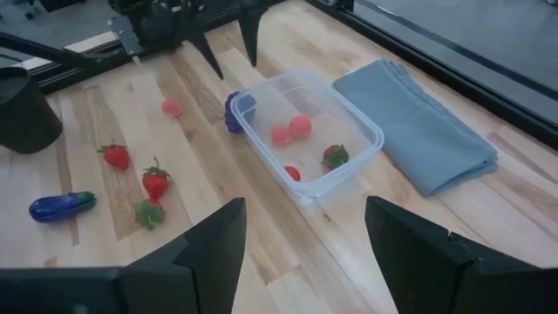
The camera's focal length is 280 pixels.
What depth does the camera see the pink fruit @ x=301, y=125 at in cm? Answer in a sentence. From the lens, the pink fruit @ x=301, y=125 is about 41.0 cm away.
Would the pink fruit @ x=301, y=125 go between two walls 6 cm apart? Yes
